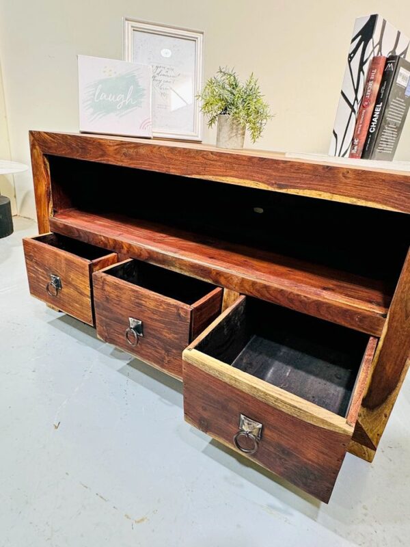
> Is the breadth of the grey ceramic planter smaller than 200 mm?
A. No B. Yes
B.
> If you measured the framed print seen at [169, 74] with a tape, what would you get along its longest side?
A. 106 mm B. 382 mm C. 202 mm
B.
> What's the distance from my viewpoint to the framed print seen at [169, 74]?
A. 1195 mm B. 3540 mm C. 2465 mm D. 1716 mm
A.
